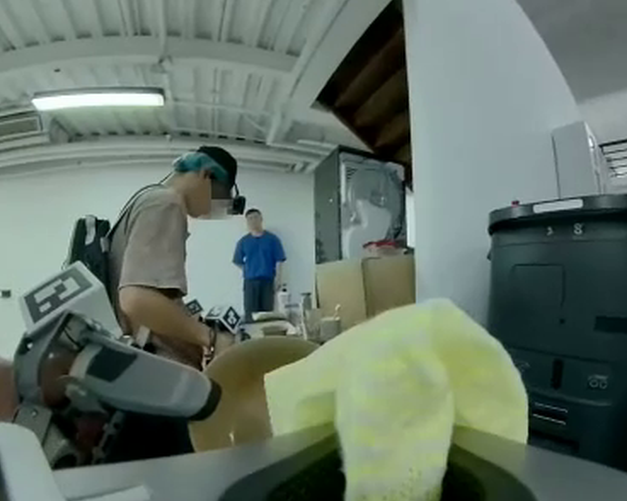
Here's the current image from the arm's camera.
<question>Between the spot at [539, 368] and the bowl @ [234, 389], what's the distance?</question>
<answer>78.7 cm</answer>
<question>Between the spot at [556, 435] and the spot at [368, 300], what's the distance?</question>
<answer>76.2 cm</answer>
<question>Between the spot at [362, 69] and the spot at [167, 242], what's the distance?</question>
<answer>199.0 cm</answer>
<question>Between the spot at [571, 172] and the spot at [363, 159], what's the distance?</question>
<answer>155.0 cm</answer>
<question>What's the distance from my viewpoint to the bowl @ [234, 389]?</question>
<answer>16.1 cm</answer>
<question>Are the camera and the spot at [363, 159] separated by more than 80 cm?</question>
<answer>Yes</answer>
